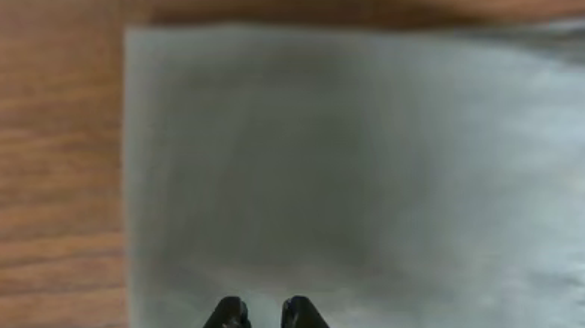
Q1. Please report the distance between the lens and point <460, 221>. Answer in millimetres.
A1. 184mm.

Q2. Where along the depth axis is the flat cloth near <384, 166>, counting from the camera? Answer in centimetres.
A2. 18.5cm.

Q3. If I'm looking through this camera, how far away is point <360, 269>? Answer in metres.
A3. 0.186m.

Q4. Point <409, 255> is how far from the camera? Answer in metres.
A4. 0.185m.

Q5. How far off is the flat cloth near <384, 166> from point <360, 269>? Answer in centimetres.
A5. 4.0cm.

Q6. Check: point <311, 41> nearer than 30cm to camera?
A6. Yes.

